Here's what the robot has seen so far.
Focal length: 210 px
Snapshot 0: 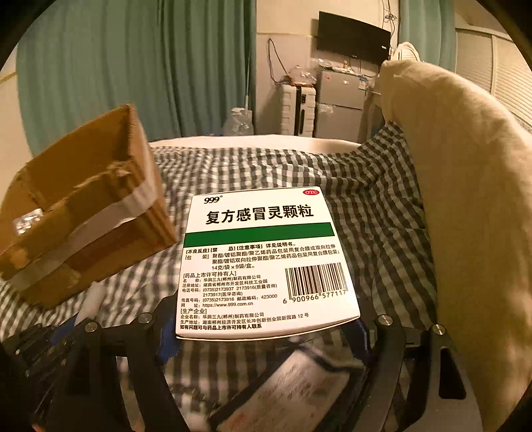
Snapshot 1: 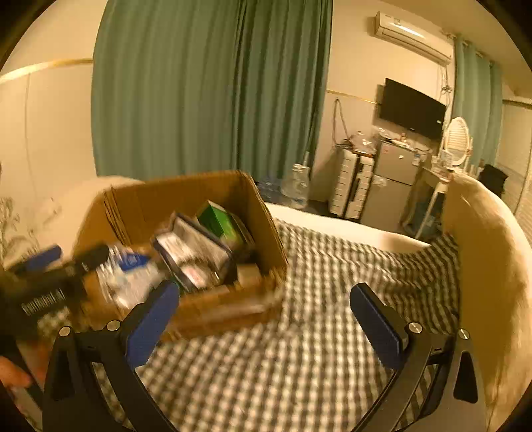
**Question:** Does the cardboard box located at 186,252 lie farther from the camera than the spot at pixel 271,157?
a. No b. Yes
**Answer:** a

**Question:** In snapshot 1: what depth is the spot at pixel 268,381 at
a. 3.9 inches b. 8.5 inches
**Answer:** b

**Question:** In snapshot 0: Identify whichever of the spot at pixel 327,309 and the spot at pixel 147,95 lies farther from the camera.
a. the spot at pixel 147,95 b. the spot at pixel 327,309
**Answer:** a

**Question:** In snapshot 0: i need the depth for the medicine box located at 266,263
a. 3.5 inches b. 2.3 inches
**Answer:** a

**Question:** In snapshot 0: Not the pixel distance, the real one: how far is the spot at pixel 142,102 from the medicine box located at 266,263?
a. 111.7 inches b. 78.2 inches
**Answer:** b

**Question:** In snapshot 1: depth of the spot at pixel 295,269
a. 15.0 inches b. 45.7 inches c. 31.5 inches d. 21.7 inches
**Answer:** a

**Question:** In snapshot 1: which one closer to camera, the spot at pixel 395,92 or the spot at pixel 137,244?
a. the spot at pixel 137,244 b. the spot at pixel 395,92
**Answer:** a

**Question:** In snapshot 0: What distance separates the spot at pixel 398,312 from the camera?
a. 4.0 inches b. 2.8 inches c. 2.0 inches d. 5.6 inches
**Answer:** d

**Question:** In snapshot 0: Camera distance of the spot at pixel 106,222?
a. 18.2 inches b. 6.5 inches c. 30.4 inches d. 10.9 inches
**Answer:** b

